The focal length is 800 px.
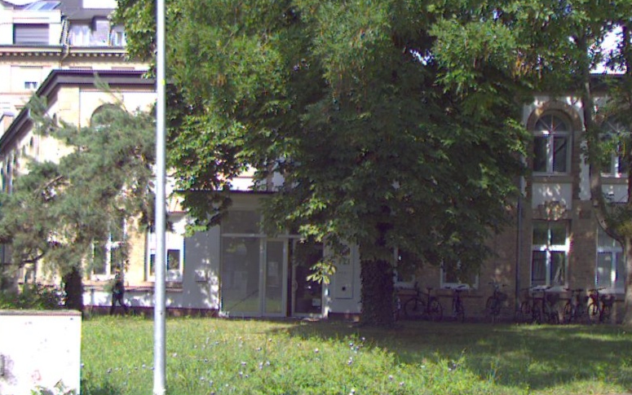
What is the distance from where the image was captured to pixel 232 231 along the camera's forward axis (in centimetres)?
2509

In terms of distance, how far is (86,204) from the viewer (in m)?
19.5

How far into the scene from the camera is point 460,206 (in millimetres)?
14145

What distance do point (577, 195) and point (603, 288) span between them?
3.09 meters

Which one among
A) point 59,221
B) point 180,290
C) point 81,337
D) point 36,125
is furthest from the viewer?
point 36,125

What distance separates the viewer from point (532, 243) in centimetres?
2707

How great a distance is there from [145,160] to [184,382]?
1222 cm

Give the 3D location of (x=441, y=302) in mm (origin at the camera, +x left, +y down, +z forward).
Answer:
(-4135, 3383, 26855)

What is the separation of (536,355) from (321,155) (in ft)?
15.0

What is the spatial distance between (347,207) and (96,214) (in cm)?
841

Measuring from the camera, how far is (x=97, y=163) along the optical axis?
2049 cm

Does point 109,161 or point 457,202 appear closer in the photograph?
point 457,202

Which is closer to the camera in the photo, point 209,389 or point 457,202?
point 209,389

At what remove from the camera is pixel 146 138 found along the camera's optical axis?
19.8 meters

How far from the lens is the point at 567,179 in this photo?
27.2 metres

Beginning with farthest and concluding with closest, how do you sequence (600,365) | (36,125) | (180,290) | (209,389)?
1. (36,125)
2. (180,290)
3. (600,365)
4. (209,389)

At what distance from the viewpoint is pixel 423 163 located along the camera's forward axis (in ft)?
43.6

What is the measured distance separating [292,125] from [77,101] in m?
15.7

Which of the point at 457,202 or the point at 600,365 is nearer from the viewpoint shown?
the point at 600,365

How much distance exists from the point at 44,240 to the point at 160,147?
3.69 m

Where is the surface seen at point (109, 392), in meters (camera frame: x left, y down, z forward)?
(1.97, 1.77, 7.39)

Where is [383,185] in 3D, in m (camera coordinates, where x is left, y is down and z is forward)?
(-1.09, -0.17, 13.36)

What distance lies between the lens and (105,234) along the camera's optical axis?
20984mm
